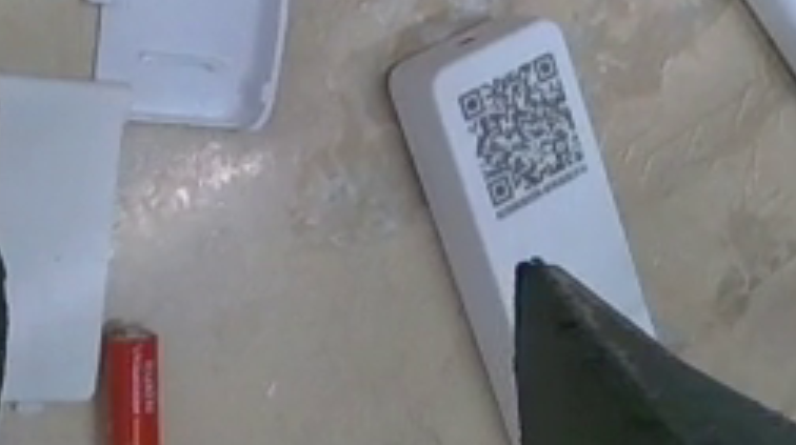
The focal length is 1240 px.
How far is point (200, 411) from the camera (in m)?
0.252
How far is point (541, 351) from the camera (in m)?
0.130
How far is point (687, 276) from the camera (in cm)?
31.0
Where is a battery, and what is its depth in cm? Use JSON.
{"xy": [131, 358], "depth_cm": 23.7}
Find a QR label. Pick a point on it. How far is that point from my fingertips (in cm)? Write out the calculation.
Where the fingertips would meet: at (255, 286), depth ≈ 14.8 cm
QR label: at (516, 118), depth ≈ 25.8 cm
Ahead = object depth - fingertip depth = 25.8 - 14.8 = 11.0 cm
Right of the fingertips ≈ 4.8 cm
Down from the fingertips ≈ -1.7 cm
Straight-line distance = sqrt(ahead^2 + right^2 + down^2) = sqrt(11.0^2 + 4.8^2 + (-1.7)^2) = 12.1 cm
